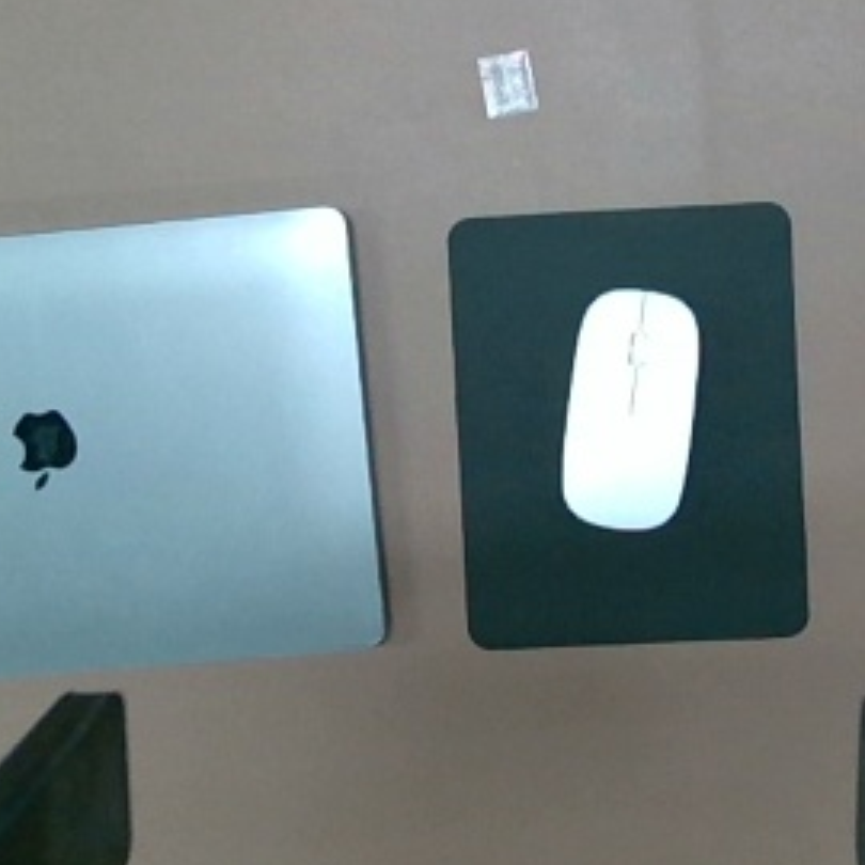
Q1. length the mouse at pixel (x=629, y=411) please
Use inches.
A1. approximately 4.5 inches

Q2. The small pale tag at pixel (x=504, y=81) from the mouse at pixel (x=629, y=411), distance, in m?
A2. approximately 0.167 metres

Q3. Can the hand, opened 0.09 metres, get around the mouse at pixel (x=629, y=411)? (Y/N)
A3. Y

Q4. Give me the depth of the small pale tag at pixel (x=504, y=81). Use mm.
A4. approximately 593 millimetres

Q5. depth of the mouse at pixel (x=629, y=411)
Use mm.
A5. approximately 575 millimetres

